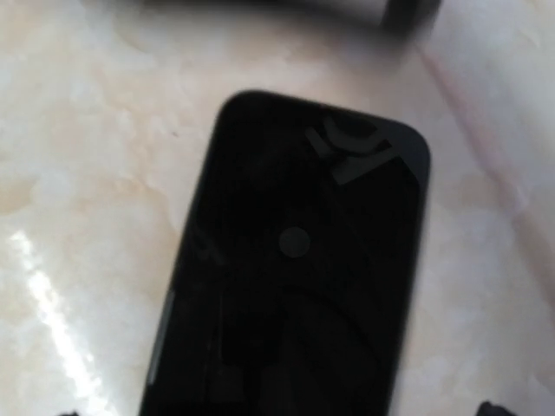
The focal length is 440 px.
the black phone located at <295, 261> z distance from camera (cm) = 13.6
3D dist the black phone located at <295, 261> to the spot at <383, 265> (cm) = 2.8
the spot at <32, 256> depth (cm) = 13.5
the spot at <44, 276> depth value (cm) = 13.4
